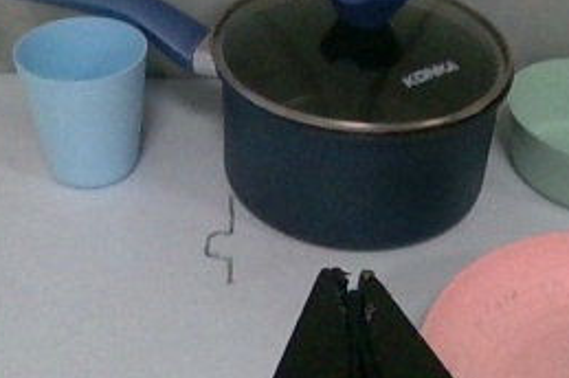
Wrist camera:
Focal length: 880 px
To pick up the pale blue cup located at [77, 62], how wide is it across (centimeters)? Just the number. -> 6.3
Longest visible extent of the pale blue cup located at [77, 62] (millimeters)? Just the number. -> 102
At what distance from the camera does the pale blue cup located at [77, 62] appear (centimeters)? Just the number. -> 53.3
